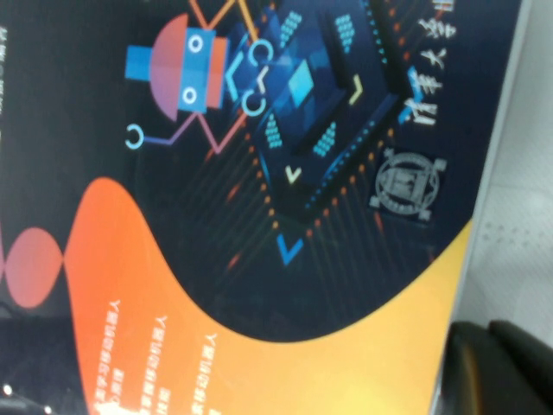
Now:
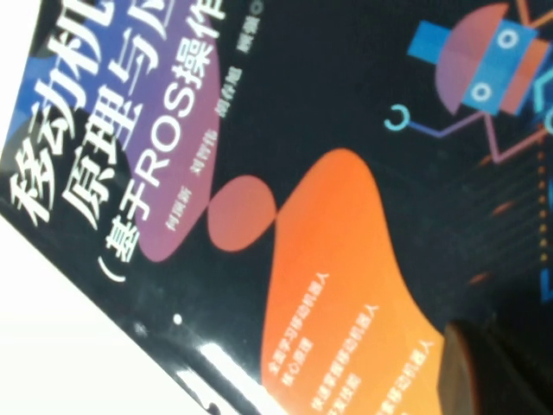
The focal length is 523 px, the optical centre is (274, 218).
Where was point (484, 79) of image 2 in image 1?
[188, 83]
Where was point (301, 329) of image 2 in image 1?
[110, 362]
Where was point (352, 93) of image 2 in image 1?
[94, 126]
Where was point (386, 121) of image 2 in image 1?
[127, 142]
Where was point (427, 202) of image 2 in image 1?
[178, 206]
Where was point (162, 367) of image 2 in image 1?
out of view
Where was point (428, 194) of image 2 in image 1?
[176, 199]
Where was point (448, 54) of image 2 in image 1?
[156, 69]
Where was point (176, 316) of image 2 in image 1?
[6, 388]
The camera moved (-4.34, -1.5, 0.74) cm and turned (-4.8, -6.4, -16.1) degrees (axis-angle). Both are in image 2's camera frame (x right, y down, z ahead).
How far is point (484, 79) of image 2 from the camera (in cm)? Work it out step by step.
Same point in image 1: (188, 83)
Lens distortion: small
Corrected for the turn = (188, 83) rotated by (4.8, 6.4, 16.1) degrees = (293, 26)
Disparity in x = 293 - 484 = -191 px
Pixels from centre = 293 - 274 = 19 px
Depth = (focal length · move right - pixels from centre · move ahead) / disparity = (523 · (-4.34) - 19 · 0.74) / (-191) = (-2269.82 - 14.06) / (-191) = -2283.88 / (-191) = 12.0 cm
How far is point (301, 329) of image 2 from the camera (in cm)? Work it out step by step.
Same point in image 1: (110, 362)
Lens distortion: small
Corrected for the turn = (110, 362) rotated by (4.8, 6.4, 16.1) degrees = (148, 272)
Disparity in x = 148 - 301 = -153 px
Pixels from centre = 148 - 274 = -126 px
Depth = (focal length · move right - pixels from centre · move ahead) / disparity = (523 · (-4.34) - (-126) · 0.74) / (-153) = (-2269.82 - (-93.24)) / (-153) = -2176.58 / (-153) = 14.2 cm
